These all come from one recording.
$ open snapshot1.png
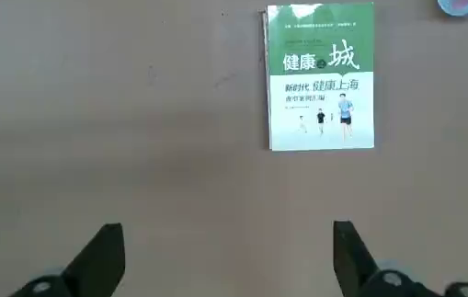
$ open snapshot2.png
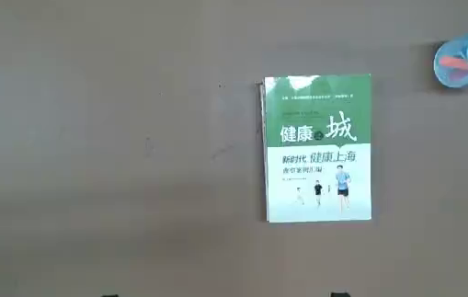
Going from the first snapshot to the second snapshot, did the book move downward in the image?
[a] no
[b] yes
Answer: b
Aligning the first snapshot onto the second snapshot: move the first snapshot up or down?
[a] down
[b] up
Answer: a
